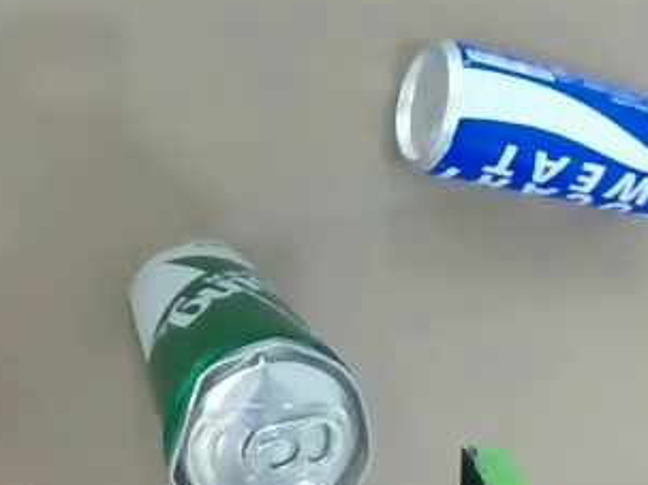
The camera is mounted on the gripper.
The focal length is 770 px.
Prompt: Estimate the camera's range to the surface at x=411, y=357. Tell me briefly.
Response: Roughly 34.1 centimeters from the viewpoint.

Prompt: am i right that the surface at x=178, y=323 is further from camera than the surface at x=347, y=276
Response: no

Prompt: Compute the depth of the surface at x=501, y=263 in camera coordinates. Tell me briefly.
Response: 34.7 centimeters.

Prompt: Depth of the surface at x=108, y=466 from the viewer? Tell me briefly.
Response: Looks like 30.8 centimeters.

